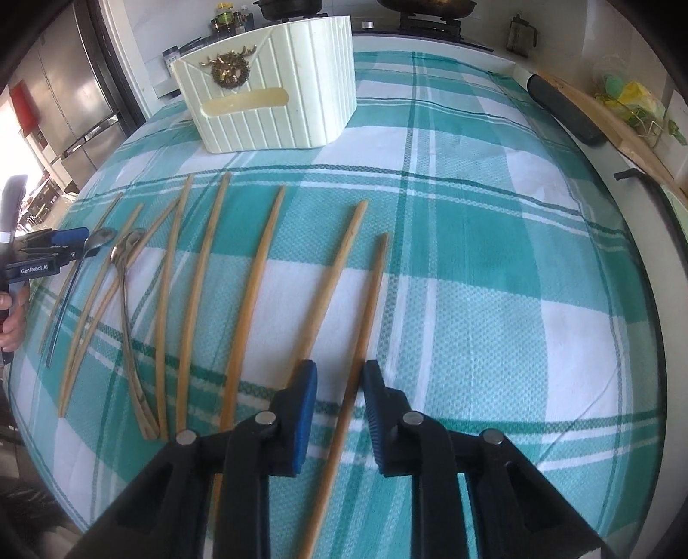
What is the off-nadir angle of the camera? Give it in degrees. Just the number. 31
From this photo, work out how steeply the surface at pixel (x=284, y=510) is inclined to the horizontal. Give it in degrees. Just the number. 0
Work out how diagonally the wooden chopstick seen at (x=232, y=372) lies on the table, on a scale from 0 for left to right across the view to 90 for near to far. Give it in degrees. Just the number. 82
